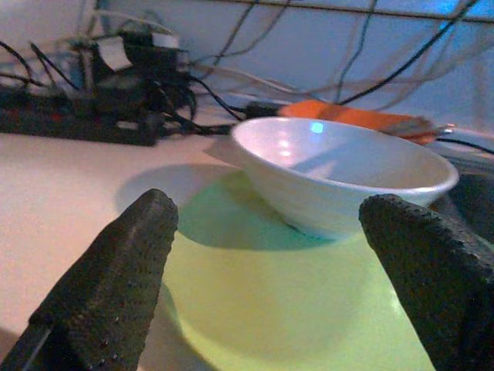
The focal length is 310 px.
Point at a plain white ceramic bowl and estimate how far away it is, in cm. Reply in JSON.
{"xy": [314, 169], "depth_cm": 28.4}
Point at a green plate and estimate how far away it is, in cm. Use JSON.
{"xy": [268, 297], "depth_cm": 17.7}
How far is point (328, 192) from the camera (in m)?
0.166
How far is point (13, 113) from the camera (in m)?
0.385
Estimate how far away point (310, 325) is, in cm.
16.2
